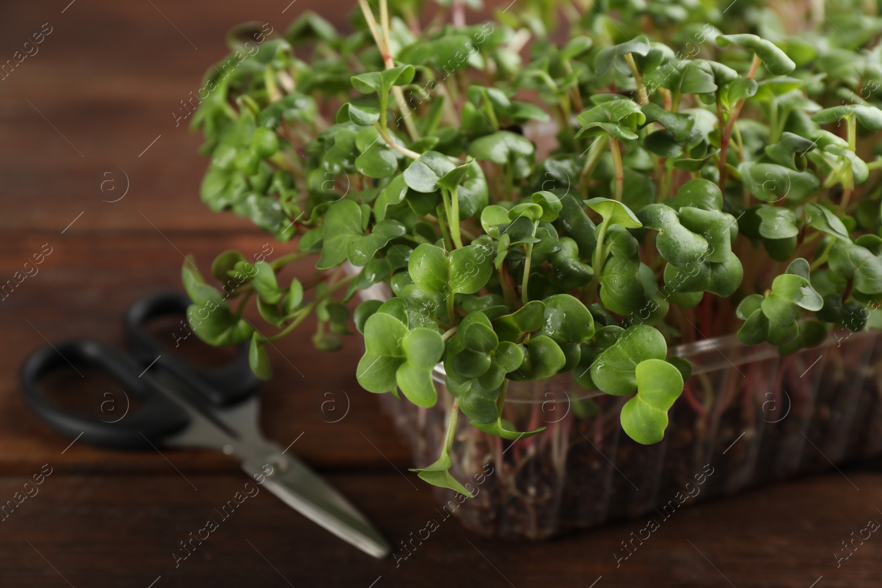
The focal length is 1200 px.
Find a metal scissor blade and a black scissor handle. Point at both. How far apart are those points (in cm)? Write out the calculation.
Metal scissor blade: pixel (320, 503), depth: about 32.0 cm
Black scissor handle: pixel (95, 427), depth: about 33.6 cm
Difference across the image: about 6.7 cm
Depth difference = 33.6 - 32.0 = 1.6 cm
Total distance = sqrt(difference across the image^2 + depth difference^2) = sqrt(6.7^2 + 1.6^2) = 6.9 cm
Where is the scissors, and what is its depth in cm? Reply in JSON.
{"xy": [191, 416], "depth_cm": 34.3}
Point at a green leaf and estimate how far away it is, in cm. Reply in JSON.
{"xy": [651, 400], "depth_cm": 24.4}
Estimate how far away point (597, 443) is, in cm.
29.5
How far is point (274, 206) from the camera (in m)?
0.289
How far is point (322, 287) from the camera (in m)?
0.295
